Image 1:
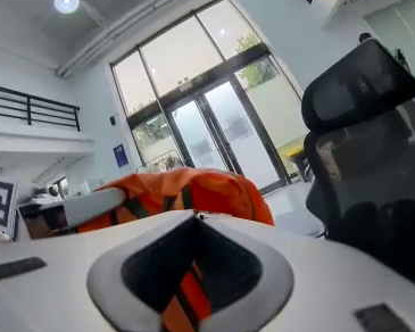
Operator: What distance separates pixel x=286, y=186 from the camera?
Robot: roughly 3.05 meters
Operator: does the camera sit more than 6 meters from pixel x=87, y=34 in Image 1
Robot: no
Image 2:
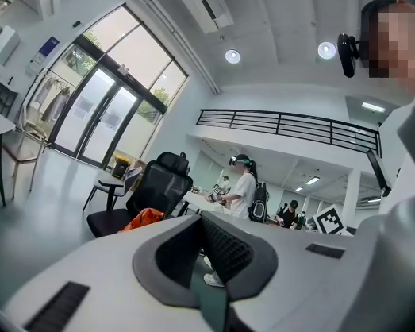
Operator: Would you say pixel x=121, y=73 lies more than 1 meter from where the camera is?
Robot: yes
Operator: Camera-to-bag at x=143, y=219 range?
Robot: roughly 0.68 meters
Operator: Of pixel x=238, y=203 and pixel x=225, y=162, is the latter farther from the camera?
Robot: yes
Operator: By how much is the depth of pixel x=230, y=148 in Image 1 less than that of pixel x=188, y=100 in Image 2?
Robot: 0.75 meters
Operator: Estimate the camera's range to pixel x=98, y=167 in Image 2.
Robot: roughly 2.59 meters
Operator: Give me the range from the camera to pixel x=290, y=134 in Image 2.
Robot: roughly 2.82 meters
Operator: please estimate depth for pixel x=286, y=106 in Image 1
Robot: roughly 2.95 meters
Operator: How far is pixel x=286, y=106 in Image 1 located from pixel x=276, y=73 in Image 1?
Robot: roughly 0.68 meters
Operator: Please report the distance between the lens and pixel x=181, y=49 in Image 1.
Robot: roughly 3.20 meters
